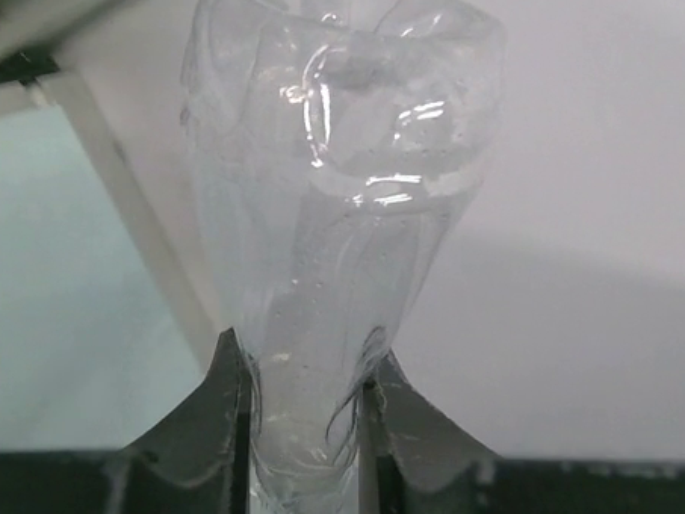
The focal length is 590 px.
Which is farther away in this picture, the spot at (96,232) or the spot at (501,445)?
The more distant is the spot at (96,232).
Who's farther from the camera here, the spot at (483,360) or the spot at (644,9)?
I think the spot at (483,360).
Straight-line distance, the spot at (554,421) to the spot at (96,232)?
Approximately 18.7 centimetres.
How far from the camera would you say the spot at (554,421) is?
23.5 centimetres, roughly.
How much distance separates the camera from the spot at (464,284)?
It's about 22.4 centimetres away.
From where this photo was taken, how far away is the spot at (46,49)?
It's 22.0 centimetres away.
